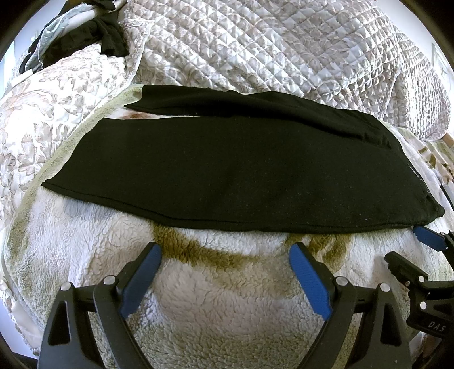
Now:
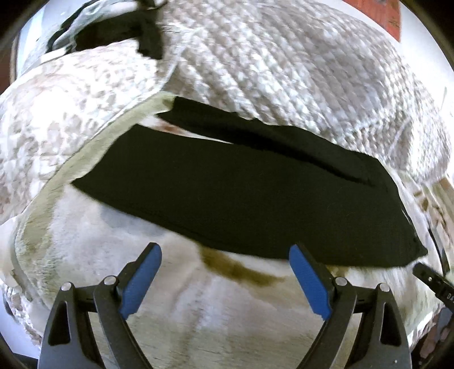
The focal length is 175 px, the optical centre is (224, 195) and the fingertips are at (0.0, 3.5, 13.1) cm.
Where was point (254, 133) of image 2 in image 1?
[233, 103]
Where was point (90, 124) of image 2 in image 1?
[61, 129]
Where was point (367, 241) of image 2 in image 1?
[373, 201]
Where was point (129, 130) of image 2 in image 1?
[96, 125]
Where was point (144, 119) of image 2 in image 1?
[113, 113]
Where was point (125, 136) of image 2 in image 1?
[93, 132]
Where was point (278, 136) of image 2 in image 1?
[259, 102]
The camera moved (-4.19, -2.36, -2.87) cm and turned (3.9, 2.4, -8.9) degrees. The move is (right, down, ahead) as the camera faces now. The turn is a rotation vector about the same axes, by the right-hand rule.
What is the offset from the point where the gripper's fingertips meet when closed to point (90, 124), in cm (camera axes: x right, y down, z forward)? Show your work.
In image 1: (61, 129)
Lens distortion: too large to triangulate
Depth ≈ 20.2 cm
Right of the camera ≈ -21.4 cm
Down from the camera ≈ -11.3 cm
From the fingertips = (right, down, depth) - fingertips = (-21.4, -11.3, 20.2) - (0.0, 3.5, 13.1) = (-21.4, -14.8, 7.1) cm
Between the fingers? no
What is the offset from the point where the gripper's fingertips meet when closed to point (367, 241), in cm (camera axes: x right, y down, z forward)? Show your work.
In image 1: (373, 201)
Lens distortion: too large to triangulate
Depth ≈ 16.5 cm
Right of the camera ≈ 18.7 cm
Down from the camera ≈ 6.0 cm
From the fingertips = (right, down, depth) - fingertips = (18.7, 6.0, 16.5) - (0.0, 3.5, 13.1) = (18.7, 2.5, 3.4) cm
Between the fingers? no
